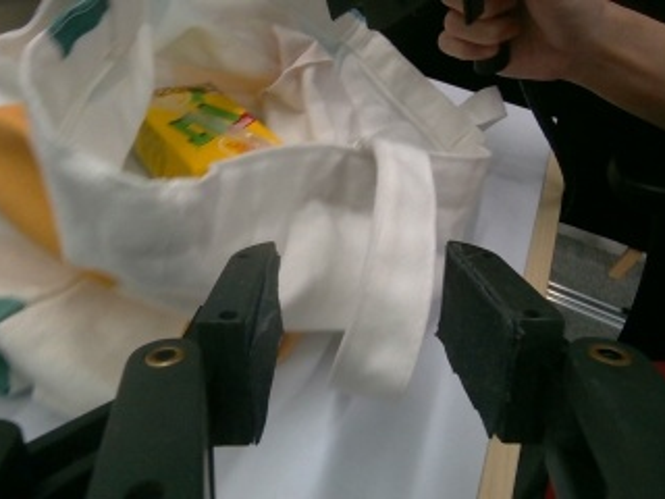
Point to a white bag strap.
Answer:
(391, 302)

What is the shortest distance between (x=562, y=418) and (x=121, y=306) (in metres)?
0.17

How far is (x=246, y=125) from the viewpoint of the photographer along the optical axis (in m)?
0.28

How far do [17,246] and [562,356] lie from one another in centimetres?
19.9

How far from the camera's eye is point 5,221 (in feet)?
0.59

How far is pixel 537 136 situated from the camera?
464 mm

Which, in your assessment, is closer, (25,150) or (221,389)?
(221,389)

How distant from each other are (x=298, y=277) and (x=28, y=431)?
118mm

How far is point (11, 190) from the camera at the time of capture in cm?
17.1

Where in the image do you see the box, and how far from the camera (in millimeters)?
[198, 129], 267 millimeters

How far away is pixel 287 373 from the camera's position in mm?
208

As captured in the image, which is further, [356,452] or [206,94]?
[206,94]

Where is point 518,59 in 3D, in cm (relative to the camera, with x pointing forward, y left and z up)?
(32.6, -13.3, 13.6)

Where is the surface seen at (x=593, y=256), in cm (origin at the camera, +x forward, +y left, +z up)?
(138.0, -78.6, -2.2)

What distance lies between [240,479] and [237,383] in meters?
0.12

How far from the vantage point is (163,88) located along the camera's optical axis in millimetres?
300

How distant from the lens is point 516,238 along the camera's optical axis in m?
0.32

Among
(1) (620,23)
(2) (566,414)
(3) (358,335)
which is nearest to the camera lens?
(2) (566,414)

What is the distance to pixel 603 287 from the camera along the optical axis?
1279mm
